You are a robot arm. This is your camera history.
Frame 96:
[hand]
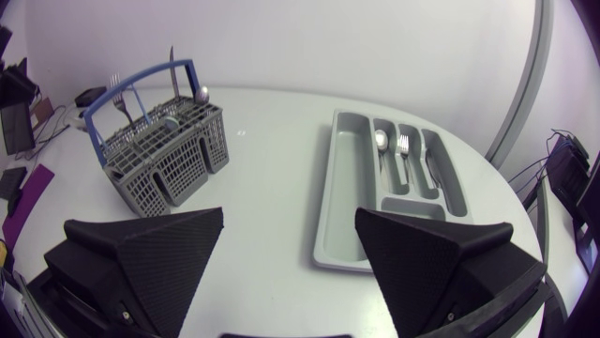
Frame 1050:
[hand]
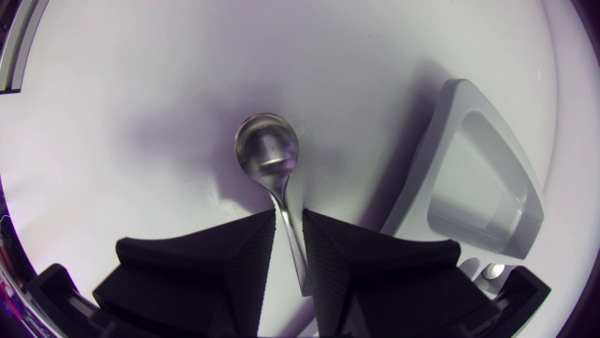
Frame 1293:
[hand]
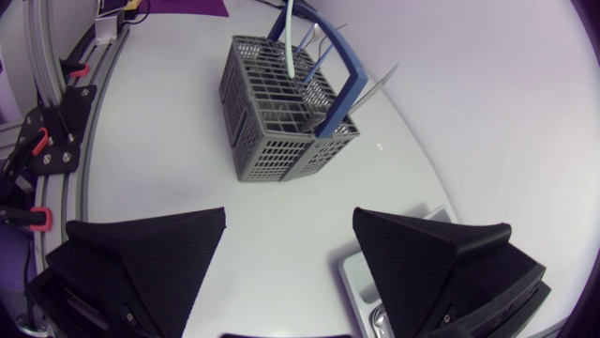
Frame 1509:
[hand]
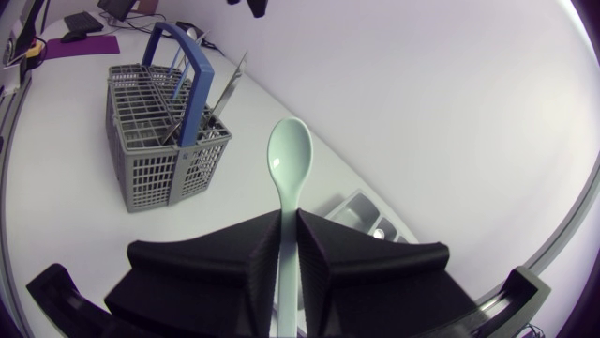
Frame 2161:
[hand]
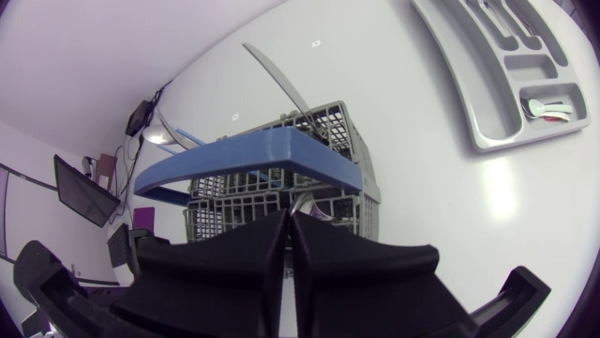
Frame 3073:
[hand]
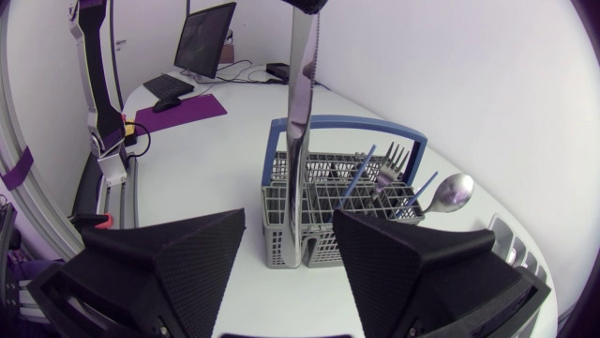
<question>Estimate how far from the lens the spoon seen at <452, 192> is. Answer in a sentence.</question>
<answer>It's 20.4 centimetres away.</answer>
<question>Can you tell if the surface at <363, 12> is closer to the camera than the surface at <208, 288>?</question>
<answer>nope</answer>
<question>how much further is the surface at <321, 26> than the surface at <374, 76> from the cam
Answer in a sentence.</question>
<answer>The surface at <321, 26> is 15.8 centimetres farther back.</answer>
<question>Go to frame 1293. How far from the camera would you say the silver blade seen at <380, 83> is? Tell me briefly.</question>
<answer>Around 22.0 centimetres.</answer>
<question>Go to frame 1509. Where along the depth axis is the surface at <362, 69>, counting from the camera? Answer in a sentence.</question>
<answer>It's 64.8 centimetres away.</answer>
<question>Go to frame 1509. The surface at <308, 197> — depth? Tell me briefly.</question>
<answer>47.5 centimetres or so.</answer>
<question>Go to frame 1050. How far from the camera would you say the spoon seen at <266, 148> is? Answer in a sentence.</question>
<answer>That's 9.5 centimetres.</answer>
